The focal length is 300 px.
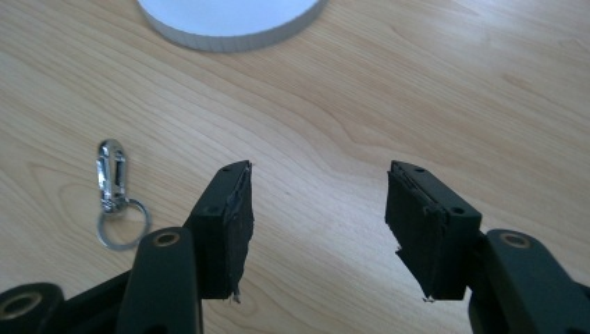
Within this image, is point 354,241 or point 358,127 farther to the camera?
point 358,127

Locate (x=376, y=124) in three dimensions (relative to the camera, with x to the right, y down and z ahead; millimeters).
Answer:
(56, -29, 208)

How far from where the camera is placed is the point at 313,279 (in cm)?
16.9

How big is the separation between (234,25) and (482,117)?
0.190 meters

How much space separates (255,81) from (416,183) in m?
0.165

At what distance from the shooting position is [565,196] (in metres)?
0.187

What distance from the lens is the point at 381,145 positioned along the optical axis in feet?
0.661

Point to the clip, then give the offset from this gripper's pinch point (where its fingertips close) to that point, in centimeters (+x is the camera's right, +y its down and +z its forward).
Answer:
[114,191], offset (-11.6, 0.8, 6.7)

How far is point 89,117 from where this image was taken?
0.692ft

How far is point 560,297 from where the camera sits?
0.051 metres

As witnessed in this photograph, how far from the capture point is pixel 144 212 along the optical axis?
184mm

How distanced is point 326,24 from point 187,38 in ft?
0.361

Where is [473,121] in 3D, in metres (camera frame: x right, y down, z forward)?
(0.124, -0.031, 0.208)

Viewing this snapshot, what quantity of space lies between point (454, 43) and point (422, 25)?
0.096 feet

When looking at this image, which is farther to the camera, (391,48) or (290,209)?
(391,48)

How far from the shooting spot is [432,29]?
24.3cm

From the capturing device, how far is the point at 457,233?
0.069 m

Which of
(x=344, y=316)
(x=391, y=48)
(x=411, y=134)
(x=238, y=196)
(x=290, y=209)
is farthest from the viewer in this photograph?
(x=391, y=48)
